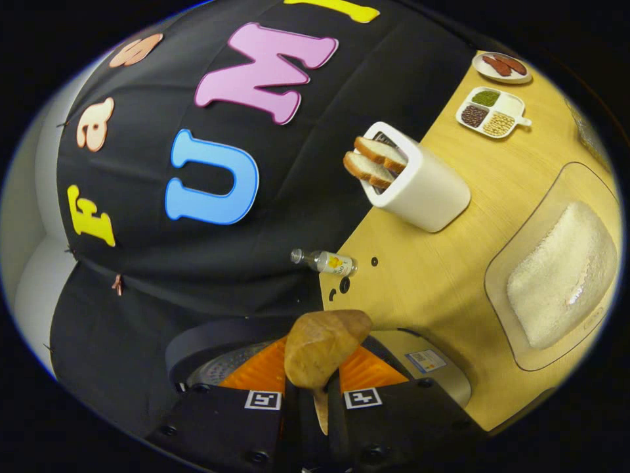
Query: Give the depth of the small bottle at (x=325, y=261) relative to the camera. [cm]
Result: Roughly 53.6 centimetres from the viewpoint.
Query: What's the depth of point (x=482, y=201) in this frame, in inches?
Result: 11.2 inches from the camera.
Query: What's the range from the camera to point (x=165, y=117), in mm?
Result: Depth: 380 millimetres.
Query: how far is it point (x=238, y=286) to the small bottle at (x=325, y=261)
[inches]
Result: The distance is about 18.3 inches.
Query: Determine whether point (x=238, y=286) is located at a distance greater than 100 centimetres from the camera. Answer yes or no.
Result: no
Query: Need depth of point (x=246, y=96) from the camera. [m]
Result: Depth: 0.401 metres.
